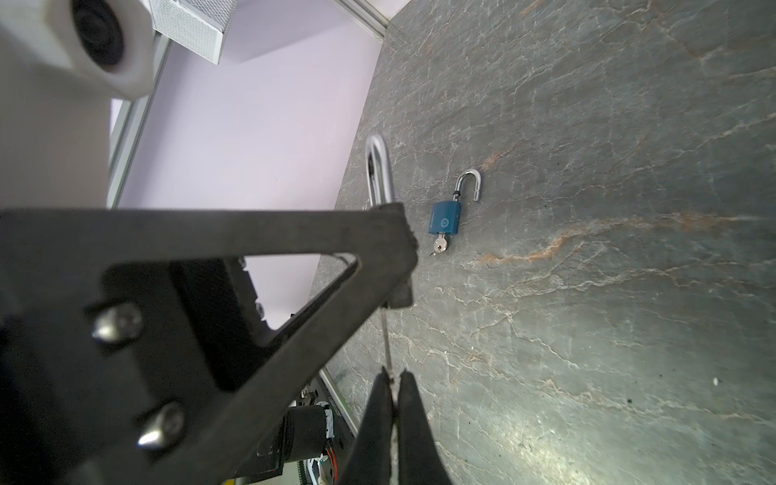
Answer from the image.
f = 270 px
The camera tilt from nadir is 57 deg.
